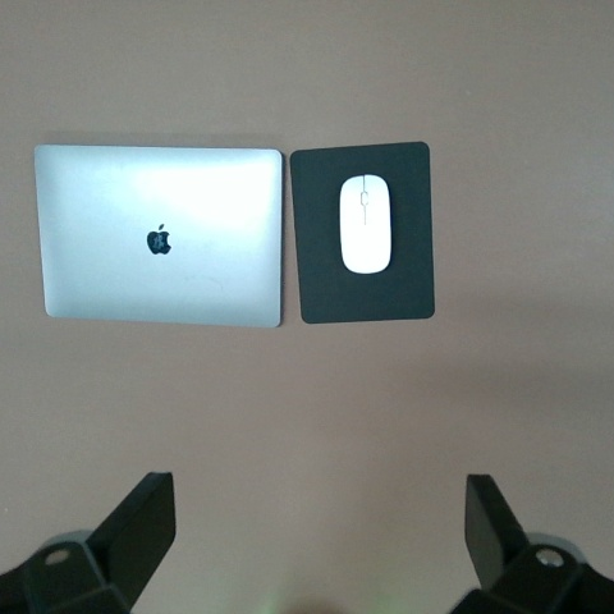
Would a ruler show the silver laptop seen at (157,233) as wider than 29 centimetres?
No.
Quick check: how far is the silver laptop seen at (157,233) from the white mouse seen at (365,192)? Answer in cm. A rough figure will do. Don't use digits.
Twenty-six centimetres.
How long is the silver laptop seen at (157,233), as best you can tell? Answer in cm. A rough figure will do. Don't use digits.
Thirty-one centimetres.
Quick question, how long is the white mouse seen at (365,192)? Answer in cm. A rough figure will do. Don't use digits.
Eleven centimetres.
Measure the width of the white mouse seen at (365,192) from the image. Answer in cm. A rough figure will do. Don't use digits.
Six centimetres.
